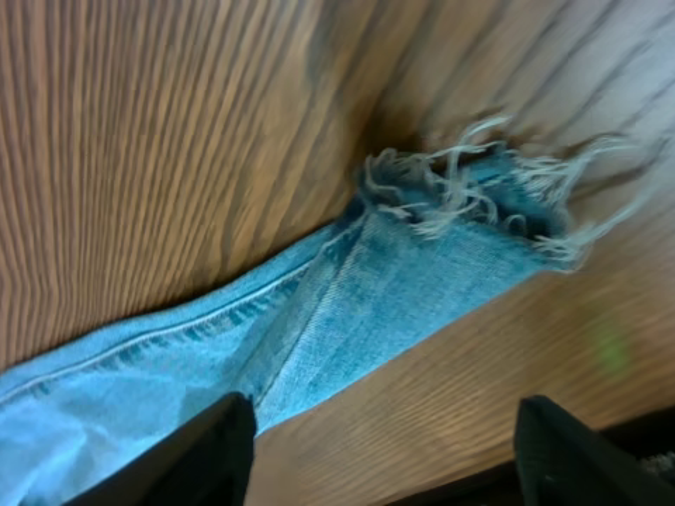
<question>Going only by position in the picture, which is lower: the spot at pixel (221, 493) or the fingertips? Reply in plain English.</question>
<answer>In the picture, the spot at pixel (221, 493) appears lower than the fingertips.</answer>
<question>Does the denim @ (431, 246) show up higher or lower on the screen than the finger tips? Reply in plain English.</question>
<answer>The denim @ (431, 246) is higher in the image.</answer>
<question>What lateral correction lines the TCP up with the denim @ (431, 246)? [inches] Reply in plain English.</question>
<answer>Measured left/right from the fingertips, the denim @ (431, 246) sits 0.5 inches to the right.</answer>
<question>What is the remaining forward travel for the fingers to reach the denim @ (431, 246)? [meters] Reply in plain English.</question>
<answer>The approach-axis offset between the TCP and the denim @ (431, 246) is 0.050 meters.</answer>
